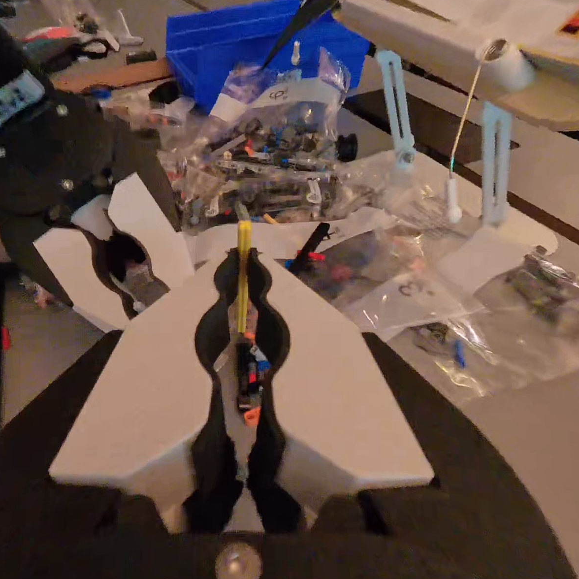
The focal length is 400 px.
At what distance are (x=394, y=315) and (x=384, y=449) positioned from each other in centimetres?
25.1

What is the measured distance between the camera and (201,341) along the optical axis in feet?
0.30

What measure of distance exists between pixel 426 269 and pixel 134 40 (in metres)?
0.80

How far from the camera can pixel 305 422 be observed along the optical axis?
0.07m

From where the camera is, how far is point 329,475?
66mm

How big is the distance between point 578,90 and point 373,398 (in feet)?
0.73

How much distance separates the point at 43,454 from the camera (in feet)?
0.20

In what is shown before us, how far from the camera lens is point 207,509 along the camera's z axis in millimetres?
223

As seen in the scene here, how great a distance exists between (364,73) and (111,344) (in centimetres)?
77.7

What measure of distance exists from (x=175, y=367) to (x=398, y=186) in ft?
1.24

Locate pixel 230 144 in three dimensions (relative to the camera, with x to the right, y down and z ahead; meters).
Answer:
(-0.077, -0.186, 0.502)

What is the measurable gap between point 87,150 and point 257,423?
19.3 centimetres

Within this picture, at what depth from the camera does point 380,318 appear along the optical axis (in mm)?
314

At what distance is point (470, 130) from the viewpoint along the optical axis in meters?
0.56

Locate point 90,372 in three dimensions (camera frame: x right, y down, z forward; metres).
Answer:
(-0.041, 0.017, 0.078)

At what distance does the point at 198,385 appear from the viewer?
0.257 feet

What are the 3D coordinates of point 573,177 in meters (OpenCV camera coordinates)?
(0.307, -0.122, 0.477)

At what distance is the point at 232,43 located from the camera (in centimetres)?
54.5
